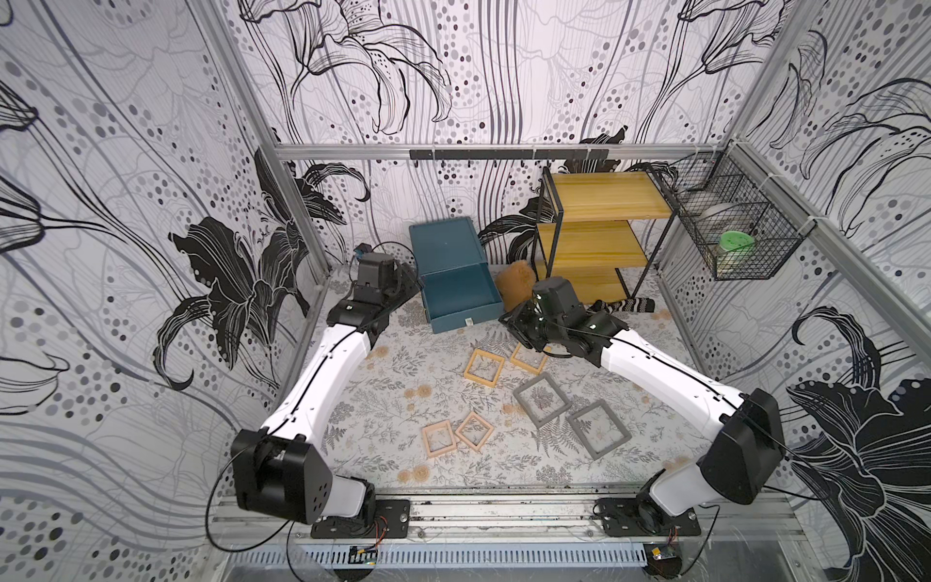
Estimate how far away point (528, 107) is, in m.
0.88
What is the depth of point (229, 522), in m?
0.77
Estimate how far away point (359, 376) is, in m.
0.98
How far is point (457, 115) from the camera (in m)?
0.88
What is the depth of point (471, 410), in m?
0.91
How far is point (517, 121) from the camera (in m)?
0.90
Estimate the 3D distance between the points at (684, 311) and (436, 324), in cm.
83.4
